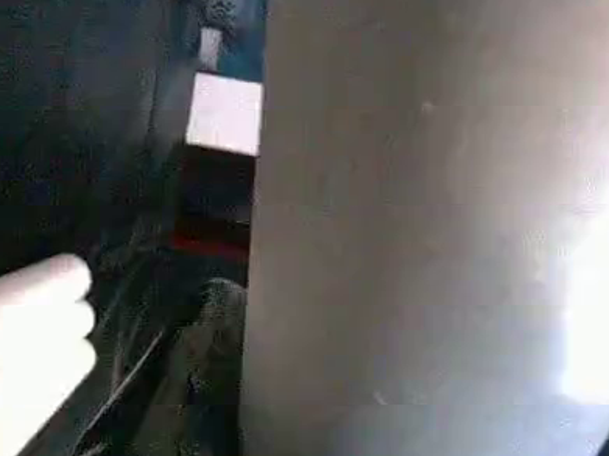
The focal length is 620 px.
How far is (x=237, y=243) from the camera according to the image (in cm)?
61.3

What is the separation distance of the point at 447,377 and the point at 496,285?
0.010 metres

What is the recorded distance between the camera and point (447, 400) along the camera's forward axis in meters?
0.056

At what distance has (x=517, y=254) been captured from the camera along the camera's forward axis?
49mm

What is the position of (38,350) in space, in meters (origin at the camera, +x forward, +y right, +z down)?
(0.258, -0.111, 0.052)

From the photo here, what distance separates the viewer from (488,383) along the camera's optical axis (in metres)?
0.055

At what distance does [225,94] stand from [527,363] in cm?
54.7

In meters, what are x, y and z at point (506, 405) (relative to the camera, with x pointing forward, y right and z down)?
(0.056, 0.019, 0.017)

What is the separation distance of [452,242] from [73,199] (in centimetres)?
32.5

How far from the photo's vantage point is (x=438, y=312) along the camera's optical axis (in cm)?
5.2

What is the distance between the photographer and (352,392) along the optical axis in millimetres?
57

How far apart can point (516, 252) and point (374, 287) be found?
1.2cm

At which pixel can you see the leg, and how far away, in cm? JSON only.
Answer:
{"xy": [450, 240], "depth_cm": 4.9}

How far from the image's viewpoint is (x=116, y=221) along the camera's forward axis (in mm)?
414

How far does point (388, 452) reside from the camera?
2.34 inches
